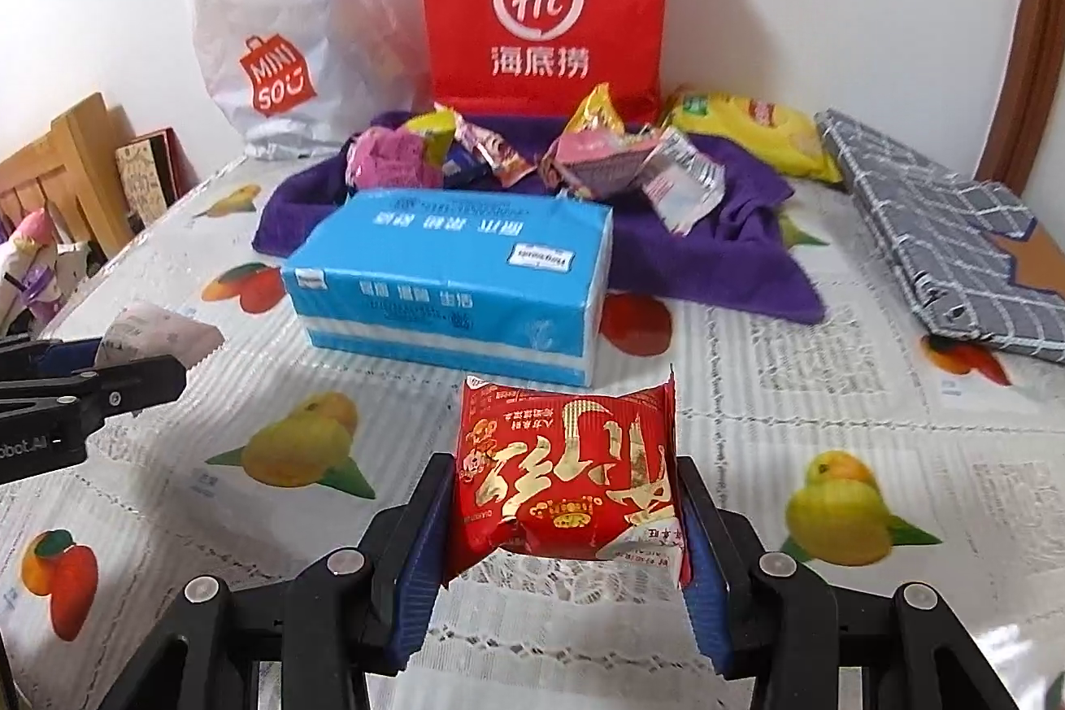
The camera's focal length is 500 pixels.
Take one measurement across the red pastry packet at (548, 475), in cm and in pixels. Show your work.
Real size ≈ 4.6 cm
Opposite edges: (456, 473), (675, 480)
Size in the image = √((675 − 456)² + (480 − 473)²) = 219 px
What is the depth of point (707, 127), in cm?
43.4
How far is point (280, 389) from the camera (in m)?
0.232
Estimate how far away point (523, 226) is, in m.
0.231
